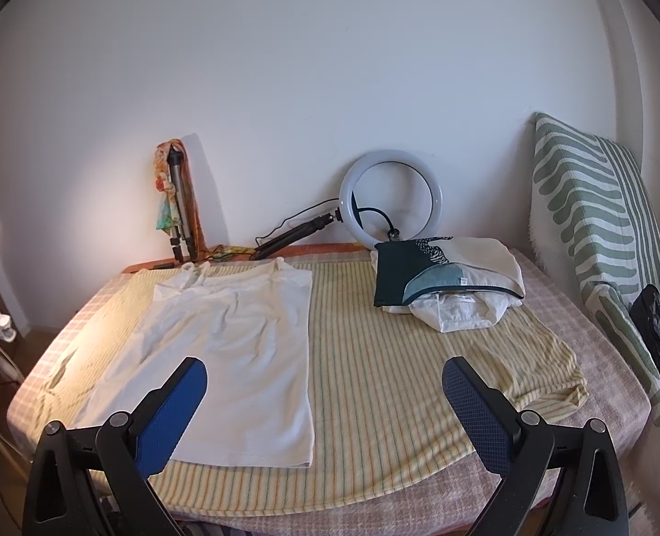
### camera to the point at (191, 431) distance pls
Report lengths in centimetres. Roughly is fine. Return JSON.
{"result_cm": 26}

### How much more distant from the viewpoint is the point at (250, 123) than the point at (490, 393), in centimetres? Roughly is fine. Return JSON.
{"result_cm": 51}

### The point at (144, 384) vs the point at (220, 485): is the first one nearer the camera? Return JSON.
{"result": false}

